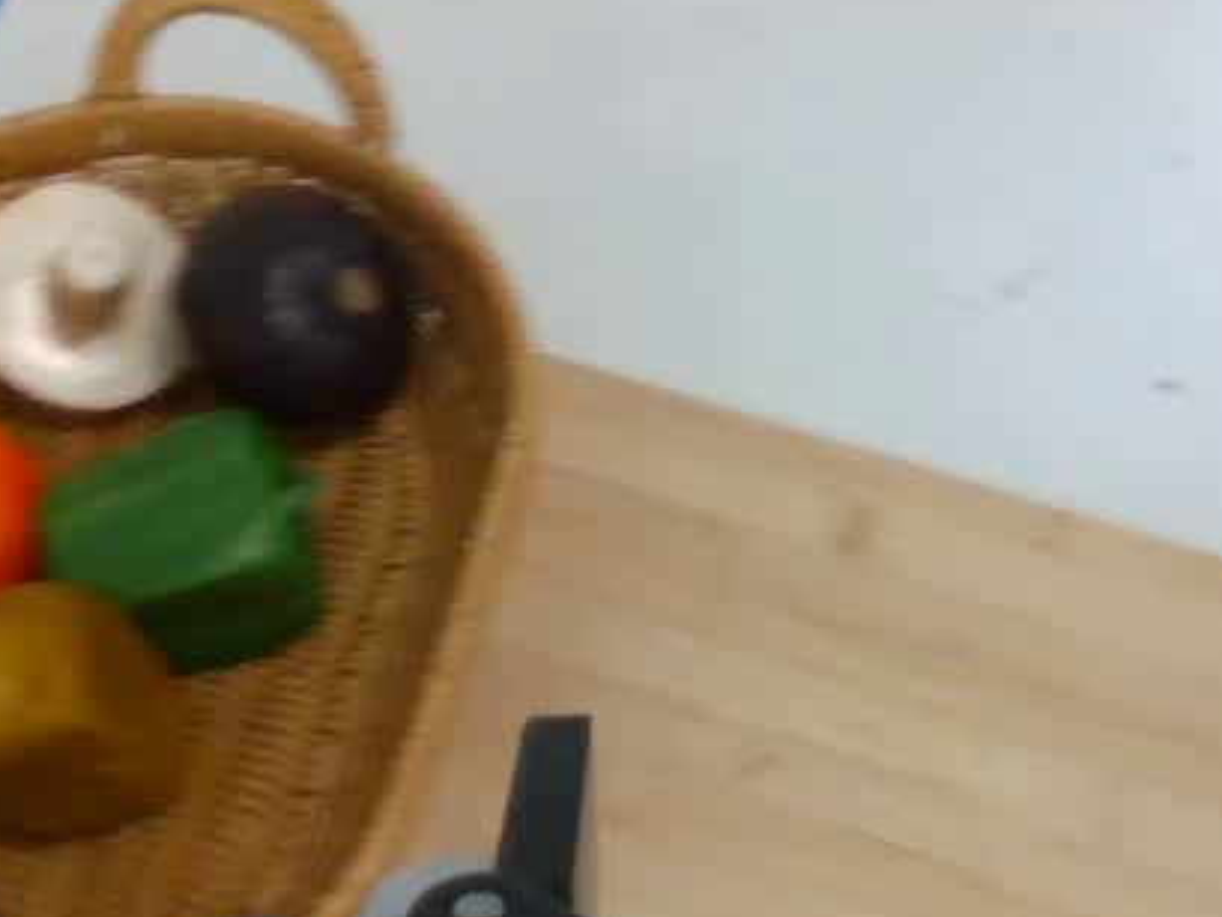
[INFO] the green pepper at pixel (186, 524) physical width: 0.068 m.
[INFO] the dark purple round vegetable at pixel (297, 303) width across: 0.073 m.
